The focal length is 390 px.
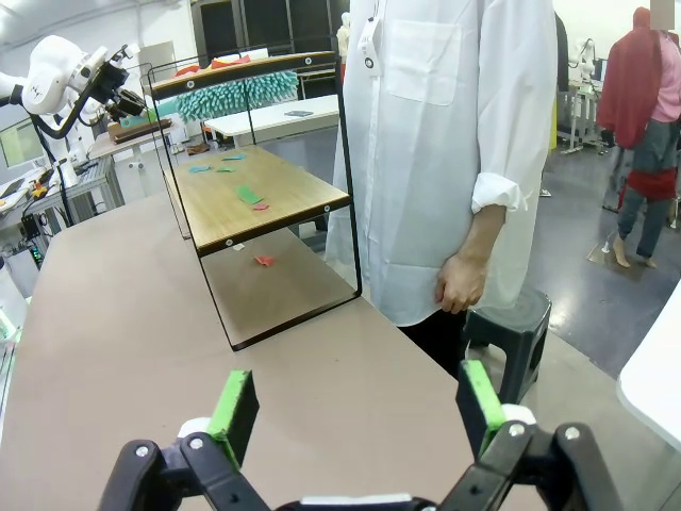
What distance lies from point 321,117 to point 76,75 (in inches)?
56.10

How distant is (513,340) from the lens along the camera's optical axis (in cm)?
108.1

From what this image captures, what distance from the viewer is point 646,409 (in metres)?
0.321

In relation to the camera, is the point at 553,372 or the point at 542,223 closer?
the point at 553,372

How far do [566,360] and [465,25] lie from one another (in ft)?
4.525

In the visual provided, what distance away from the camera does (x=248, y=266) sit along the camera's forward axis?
67.3 cm

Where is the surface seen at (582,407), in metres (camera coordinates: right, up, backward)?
(0.889, -0.517, -1.146)

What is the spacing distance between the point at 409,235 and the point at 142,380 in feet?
1.630

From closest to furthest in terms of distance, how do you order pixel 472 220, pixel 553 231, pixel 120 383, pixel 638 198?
pixel 120 383, pixel 472 220, pixel 638 198, pixel 553 231

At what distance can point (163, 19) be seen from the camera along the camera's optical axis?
483.2cm

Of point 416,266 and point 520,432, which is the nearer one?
point 520,432

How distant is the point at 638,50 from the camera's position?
48.87 inches

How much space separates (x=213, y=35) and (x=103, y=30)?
1.942 meters

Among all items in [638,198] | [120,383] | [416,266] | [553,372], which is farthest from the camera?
[638,198]

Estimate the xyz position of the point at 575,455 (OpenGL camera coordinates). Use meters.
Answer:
(0.060, -0.048, -0.077)

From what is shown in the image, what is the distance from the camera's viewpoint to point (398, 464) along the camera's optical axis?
0.340 meters

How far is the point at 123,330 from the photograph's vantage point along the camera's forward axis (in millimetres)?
548

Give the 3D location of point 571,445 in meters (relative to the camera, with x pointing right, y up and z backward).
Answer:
(0.061, -0.047, -0.080)

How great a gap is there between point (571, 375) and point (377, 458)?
1.305 metres

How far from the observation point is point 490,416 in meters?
0.101

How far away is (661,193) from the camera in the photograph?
1.527m

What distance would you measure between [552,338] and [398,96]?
53.14 inches

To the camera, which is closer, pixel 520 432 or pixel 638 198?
pixel 520 432
